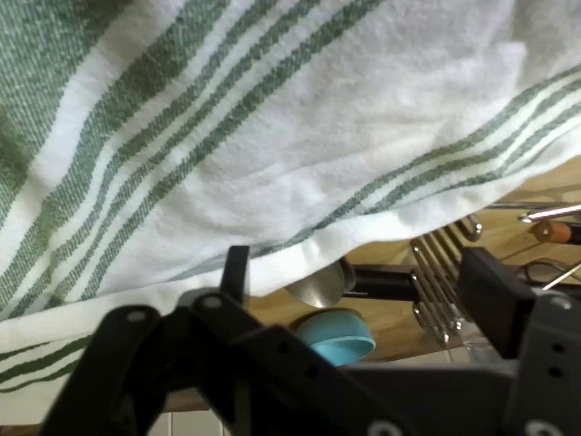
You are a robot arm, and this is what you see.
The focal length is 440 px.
Straight-line distance, the turquoise measuring cup at (x=333, y=335) to pixel (x=5, y=228): 25 centimetres.
Straight-line distance, pixel (x=405, y=25) to the metal spoon at (x=319, y=288): 17 centimetres.
Straight-line distance, pixel (x=515, y=177) to pixel (x=126, y=33): 18 centimetres.
Straight-line distance, pixel (x=540, y=198) to pixel (x=473, y=142): 10 centimetres.
For pixel (x=5, y=228) versus the metal spoon at (x=319, y=288), the deeper object is the metal spoon at (x=319, y=288).
The camera is separated from the turquoise measuring cup at (x=333, y=335) by 36 centimetres.
